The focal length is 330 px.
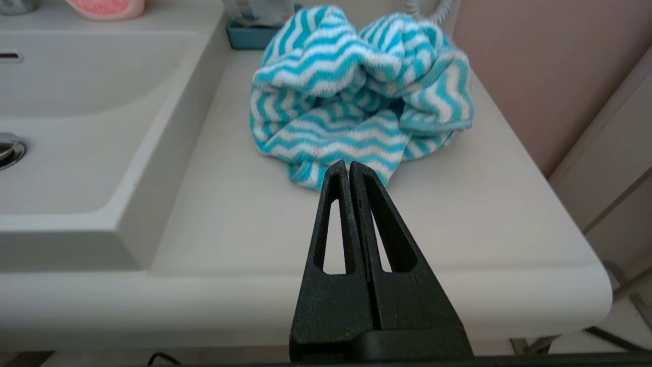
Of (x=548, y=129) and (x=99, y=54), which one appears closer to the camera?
(x=99, y=54)

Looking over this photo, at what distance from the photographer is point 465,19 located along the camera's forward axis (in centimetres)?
52.5

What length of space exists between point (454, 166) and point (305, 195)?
0.16 metres

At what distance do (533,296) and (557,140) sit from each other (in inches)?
23.17

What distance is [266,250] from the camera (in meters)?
0.29

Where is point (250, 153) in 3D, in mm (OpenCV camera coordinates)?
(-87, -38, 371)

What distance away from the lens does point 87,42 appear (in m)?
0.43

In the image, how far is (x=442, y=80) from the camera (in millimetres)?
297

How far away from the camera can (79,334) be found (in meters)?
0.28

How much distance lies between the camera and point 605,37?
545 mm

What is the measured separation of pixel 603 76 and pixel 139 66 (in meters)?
0.79

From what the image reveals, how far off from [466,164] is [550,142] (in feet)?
1.63

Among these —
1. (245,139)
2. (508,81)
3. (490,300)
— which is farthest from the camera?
(508,81)

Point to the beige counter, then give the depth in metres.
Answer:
(244,219), 0.313 metres

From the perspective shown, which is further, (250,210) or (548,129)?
(548,129)

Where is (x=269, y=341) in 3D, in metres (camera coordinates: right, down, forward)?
(-0.049, 0.131, 0.277)

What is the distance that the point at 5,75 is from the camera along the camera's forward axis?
0.45 metres

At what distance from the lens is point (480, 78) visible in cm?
59.9
